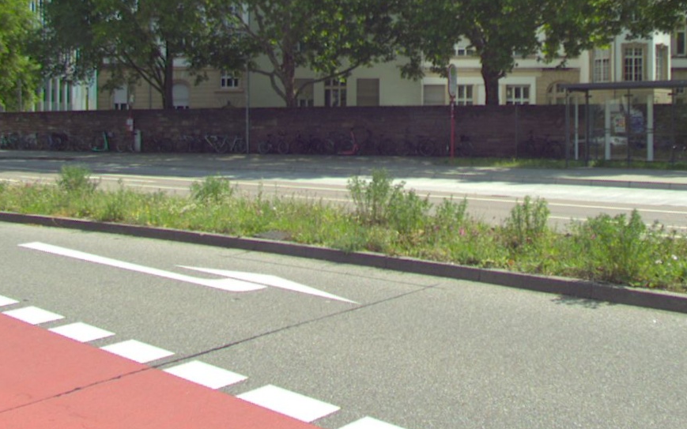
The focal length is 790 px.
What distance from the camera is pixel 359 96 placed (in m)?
47.4

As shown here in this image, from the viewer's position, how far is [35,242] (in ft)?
31.2

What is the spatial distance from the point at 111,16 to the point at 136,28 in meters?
7.31

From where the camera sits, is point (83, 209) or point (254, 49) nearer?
point (83, 209)

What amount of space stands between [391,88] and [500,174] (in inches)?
975

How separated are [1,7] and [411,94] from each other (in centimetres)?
3245

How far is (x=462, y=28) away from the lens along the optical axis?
91.9 feet

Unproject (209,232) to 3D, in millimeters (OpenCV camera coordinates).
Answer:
(-1567, 188, 9354)

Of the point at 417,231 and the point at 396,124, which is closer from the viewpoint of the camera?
the point at 417,231

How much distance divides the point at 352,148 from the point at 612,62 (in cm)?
3093

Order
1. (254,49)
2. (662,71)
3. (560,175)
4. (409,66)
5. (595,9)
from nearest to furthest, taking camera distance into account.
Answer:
(560,175) < (595,9) < (254,49) < (409,66) < (662,71)

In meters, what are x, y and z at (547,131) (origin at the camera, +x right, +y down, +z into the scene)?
(8.45, -3.36, 32.34)

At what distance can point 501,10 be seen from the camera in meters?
27.3

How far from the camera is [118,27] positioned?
33592 millimetres

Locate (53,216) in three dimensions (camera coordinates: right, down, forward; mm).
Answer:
(-3916, 16, 10792)

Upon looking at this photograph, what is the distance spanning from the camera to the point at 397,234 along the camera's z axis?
881 cm

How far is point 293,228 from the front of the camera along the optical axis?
361 inches

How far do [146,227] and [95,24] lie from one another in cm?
3003

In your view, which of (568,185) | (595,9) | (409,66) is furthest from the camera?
(409,66)

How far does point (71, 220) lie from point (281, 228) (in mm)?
3183

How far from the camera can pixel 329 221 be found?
9.51 meters

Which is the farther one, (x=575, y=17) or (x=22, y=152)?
(x=22, y=152)

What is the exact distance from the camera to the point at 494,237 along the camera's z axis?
334 inches
